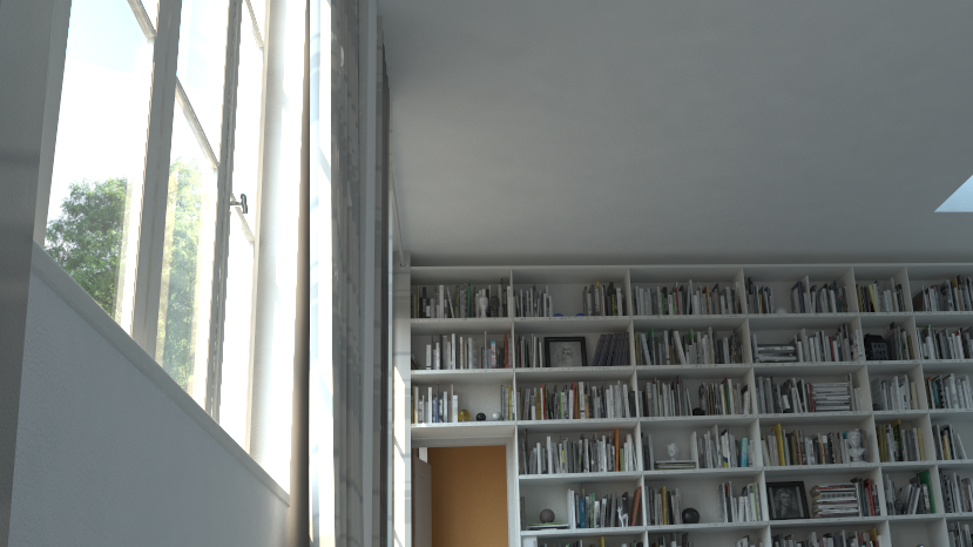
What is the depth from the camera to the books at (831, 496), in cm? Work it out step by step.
Edge pixels: (811, 496), (856, 495)
Actual size across the view ≈ 31.7 cm
Size in pixels = √((856 − 811)² + (496 − 495)²) = 45 px
Focal length ≈ 1040 px
Distance from the camera = focal length × actual size ÷ size in pixels = 1040 × 31.7 ÷ 45 = 732.6 cm
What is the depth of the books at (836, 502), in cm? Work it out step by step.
Edge pixels: (813, 502), (858, 502)
Actual size across the view ≈ 31.8 cm
Size in pixels = 858 − 813 = 45 px
Distance from the camera = focal length × actual size ÷ size in pixels = 1040 × 31.8 ÷ 45 = 734.9 cm
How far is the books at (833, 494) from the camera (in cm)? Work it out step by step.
Edge pixels: (810, 493), (855, 493)
Actual size across the view ≈ 31.8 cm
Size in pixels = 855 − 810 = 45 px
Distance from the camera = focal length × actual size ÷ size in pixels = 1040 × 31.8 ÷ 45 = 734.9 cm
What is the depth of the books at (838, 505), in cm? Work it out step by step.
Edge pixels: (812, 505), (859, 505)
Actual size across the view ≈ 33.0 cm
Size in pixels = 859 − 812 = 47 px
Distance from the camera = focal length × actual size ÷ size in pixels = 1040 × 33.0 ÷ 47 = 730.2 cm
